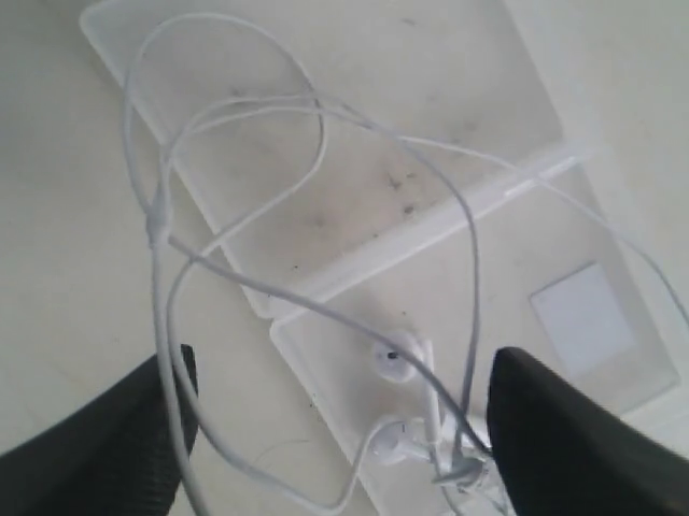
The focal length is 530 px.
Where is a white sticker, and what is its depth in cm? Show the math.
Position in the image: (581, 318)
Endpoints: (563, 279), (606, 360)
Size in pixels = √((606 - 563)² + (360 - 279)²) = 92 px
True size ≈ 3.2 cm
Depth = focal length · true size / size in pixels = 530 · 3.2 / 92 = 18.4 cm
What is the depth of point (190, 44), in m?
0.155
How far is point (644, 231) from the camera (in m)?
0.173
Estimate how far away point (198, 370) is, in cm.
16.9
